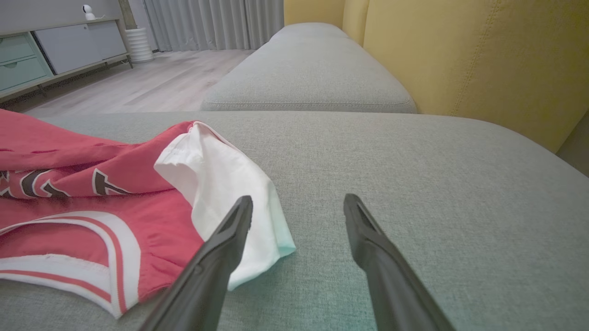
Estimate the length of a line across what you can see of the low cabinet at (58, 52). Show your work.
Actual size ≈ 37.3 cm
Endpoints: (52, 26), (64, 76)
Size in pixels = √((64 - 52)² + (76 - 26)²) = 51 px
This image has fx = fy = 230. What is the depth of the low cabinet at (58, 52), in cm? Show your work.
Distance = focal length × actual size / size in pixels = 230 × 37.3 / 51 = 168.2 cm
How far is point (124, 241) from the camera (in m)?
0.160
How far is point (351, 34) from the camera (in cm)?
157.4
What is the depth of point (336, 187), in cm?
20.8
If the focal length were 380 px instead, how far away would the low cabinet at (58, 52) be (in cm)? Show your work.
Distance = focal length × actual size / size in pixels = 380 × 37.3 / 51 = 277.9 cm
